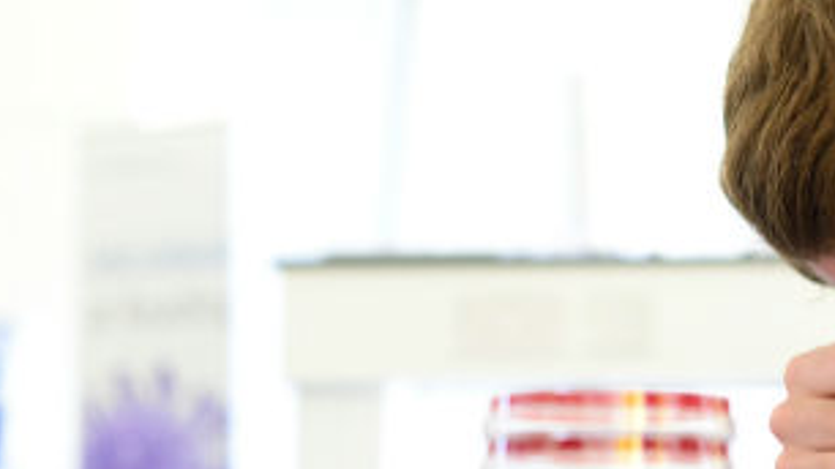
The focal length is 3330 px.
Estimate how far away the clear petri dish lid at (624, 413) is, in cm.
121.8
